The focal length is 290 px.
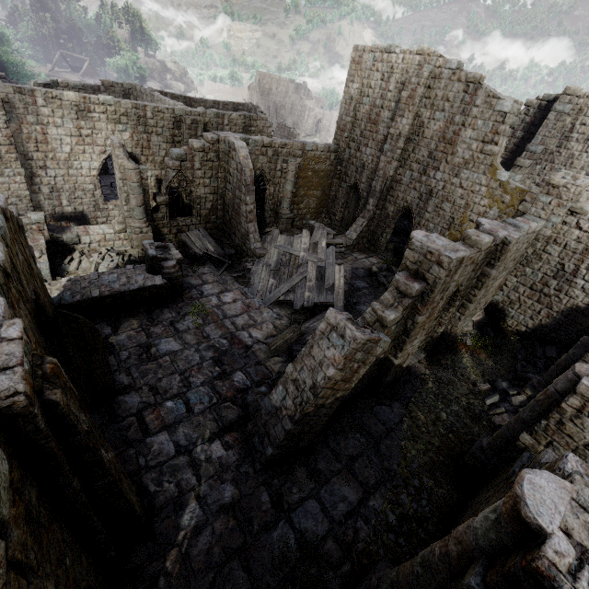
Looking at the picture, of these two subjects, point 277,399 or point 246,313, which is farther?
point 246,313

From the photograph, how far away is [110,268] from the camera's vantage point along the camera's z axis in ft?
46.3

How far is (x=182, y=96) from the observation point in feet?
86.0

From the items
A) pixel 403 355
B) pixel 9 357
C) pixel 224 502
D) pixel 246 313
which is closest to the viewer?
pixel 9 357

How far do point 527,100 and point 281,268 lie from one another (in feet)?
69.9

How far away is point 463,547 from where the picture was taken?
3.77 metres

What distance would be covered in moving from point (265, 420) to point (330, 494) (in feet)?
8.82

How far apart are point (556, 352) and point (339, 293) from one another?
1093 cm

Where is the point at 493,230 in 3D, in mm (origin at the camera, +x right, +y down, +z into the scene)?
(7257, -2330, 10727)

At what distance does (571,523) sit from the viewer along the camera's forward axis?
2.86 meters

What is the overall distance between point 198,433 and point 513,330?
16.9 metres

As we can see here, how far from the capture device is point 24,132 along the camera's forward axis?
14.6 metres

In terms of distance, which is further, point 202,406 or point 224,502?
point 202,406

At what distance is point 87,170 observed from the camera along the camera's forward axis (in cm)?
1694

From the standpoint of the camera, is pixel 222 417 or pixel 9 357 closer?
pixel 9 357

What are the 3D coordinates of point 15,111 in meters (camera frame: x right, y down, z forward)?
(-13.34, -8.73, 14.07)

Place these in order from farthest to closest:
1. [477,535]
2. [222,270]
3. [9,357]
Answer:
[222,270], [477,535], [9,357]

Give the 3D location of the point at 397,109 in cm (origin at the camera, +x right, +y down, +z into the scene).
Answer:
(634, -1146, 1820)

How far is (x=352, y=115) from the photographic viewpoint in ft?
69.1

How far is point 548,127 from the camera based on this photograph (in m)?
19.3

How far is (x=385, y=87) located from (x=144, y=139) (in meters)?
15.5

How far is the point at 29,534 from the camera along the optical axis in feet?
9.40

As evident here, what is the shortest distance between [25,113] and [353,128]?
1912 centimetres
